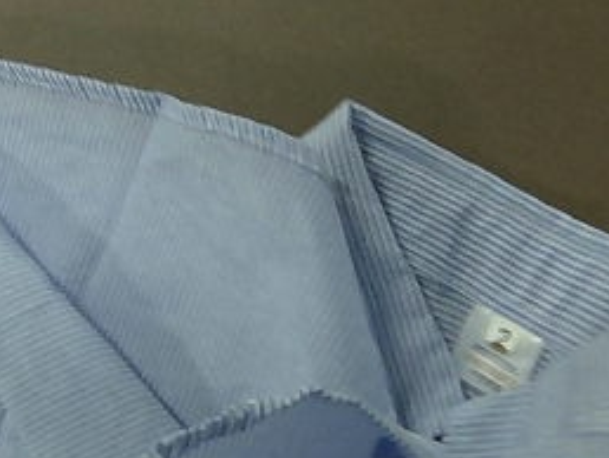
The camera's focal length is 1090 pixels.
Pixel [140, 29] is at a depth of 15.0 in.
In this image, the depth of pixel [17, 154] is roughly 14.3 in.
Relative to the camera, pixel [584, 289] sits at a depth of 12.8 in.
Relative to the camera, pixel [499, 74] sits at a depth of 14.1 in.
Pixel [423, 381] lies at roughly 12.9 in from the camera.
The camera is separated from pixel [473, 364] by 13.0 in.
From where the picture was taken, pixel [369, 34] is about 14.5 in away.
